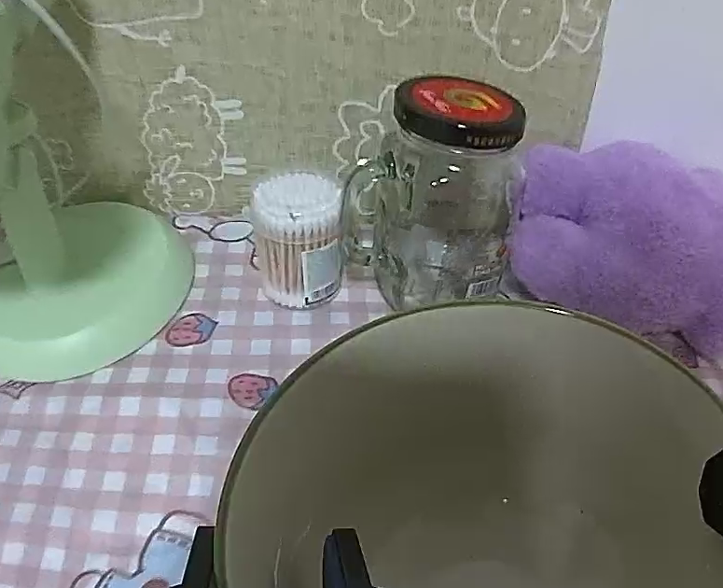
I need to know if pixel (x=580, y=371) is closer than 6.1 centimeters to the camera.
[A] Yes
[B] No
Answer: [B]
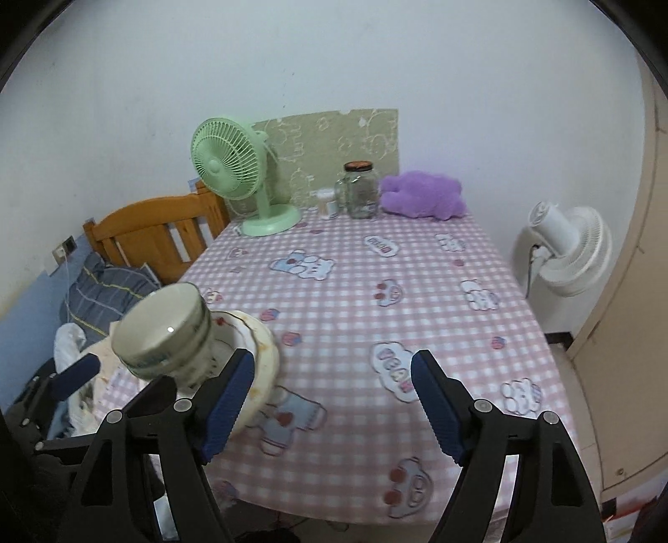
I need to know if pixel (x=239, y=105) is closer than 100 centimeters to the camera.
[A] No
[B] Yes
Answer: [B]
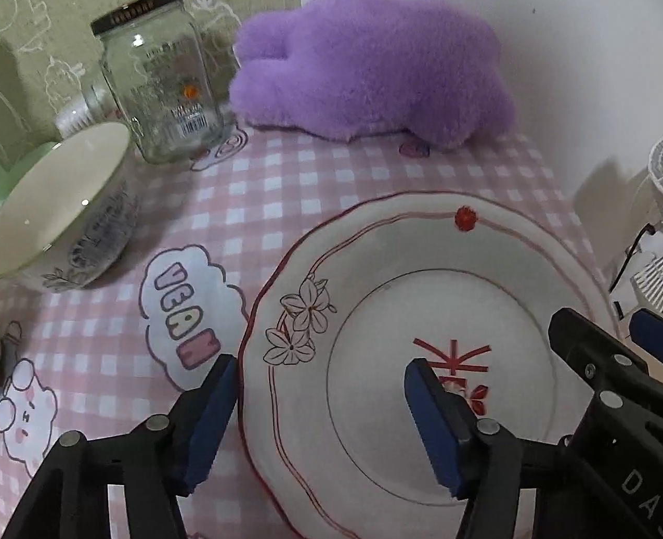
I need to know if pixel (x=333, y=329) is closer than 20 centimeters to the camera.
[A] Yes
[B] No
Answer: [A]
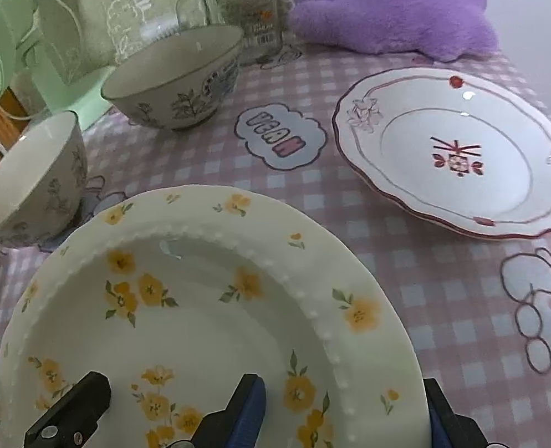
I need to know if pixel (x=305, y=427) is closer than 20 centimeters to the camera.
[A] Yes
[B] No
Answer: [A]
